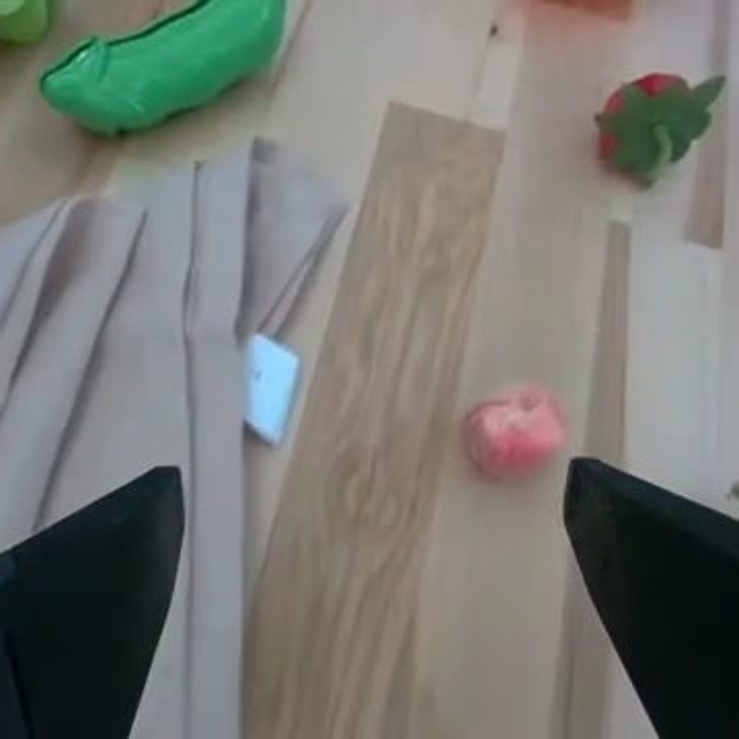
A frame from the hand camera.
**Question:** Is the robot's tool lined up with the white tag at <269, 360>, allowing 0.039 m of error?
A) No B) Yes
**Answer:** B)

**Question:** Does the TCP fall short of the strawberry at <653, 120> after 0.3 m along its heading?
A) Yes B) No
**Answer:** B)

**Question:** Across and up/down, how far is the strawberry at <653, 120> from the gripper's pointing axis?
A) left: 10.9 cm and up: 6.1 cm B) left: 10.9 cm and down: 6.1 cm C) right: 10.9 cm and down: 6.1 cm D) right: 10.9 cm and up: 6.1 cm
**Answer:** D)

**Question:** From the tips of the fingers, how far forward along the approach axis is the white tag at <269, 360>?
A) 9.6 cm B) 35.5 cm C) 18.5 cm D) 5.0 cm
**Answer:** A)

